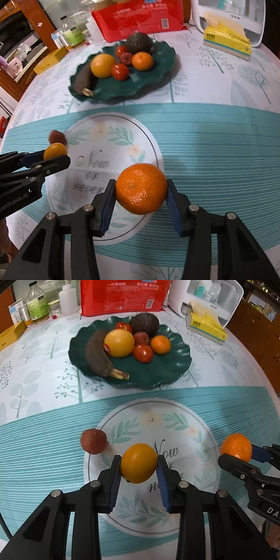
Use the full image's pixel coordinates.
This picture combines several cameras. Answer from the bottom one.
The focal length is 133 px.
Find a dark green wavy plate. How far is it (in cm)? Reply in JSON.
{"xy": [159, 379], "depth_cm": 19.3}
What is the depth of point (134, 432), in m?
0.179
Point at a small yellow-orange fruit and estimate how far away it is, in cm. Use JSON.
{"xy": [137, 460], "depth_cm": 10.2}
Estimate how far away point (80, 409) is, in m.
0.180
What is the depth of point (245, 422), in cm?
21.8
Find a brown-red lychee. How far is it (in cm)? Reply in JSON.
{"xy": [93, 442], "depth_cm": 14.0}
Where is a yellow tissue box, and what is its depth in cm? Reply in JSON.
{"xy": [206, 325], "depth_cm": 27.4}
